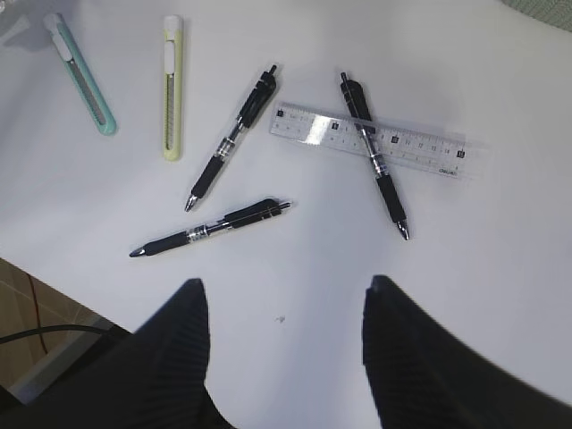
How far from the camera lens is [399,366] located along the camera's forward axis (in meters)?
0.091

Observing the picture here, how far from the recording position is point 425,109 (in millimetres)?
360

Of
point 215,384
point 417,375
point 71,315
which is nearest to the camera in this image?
point 417,375

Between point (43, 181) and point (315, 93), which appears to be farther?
point (43, 181)

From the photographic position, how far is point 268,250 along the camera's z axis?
37.5 centimetres

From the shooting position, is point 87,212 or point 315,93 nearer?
point 315,93

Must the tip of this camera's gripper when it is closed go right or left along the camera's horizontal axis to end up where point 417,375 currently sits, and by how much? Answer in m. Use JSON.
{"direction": "right", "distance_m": 0.025}

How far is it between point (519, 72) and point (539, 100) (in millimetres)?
27

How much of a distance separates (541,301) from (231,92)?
0.989ft

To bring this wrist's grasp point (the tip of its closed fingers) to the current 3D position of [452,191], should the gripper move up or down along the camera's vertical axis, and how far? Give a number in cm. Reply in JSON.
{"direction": "up", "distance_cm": 3.0}

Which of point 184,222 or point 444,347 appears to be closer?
point 444,347

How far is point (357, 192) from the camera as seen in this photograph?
365 millimetres

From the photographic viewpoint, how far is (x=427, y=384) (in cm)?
7.6

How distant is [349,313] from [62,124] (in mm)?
314

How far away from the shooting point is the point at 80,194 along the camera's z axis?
0.408m

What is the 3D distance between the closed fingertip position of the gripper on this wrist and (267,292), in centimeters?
25.8

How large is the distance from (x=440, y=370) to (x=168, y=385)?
49 millimetres

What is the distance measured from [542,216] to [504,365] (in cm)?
11.8

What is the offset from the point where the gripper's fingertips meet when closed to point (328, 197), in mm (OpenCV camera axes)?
(36, -25, 247)

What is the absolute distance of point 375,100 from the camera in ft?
1.205

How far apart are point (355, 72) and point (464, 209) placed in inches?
5.65

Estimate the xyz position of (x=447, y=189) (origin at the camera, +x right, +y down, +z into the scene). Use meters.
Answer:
(0.128, -0.006, 0.353)

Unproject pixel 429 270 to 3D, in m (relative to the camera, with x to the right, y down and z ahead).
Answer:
(0.113, 0.058, 0.351)

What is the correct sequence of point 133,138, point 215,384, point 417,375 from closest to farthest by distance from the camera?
point 417,375 < point 215,384 < point 133,138

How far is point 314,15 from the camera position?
1.252ft

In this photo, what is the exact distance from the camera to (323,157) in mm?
372

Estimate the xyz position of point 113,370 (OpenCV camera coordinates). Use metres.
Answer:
(-0.029, 0.029, 0.074)
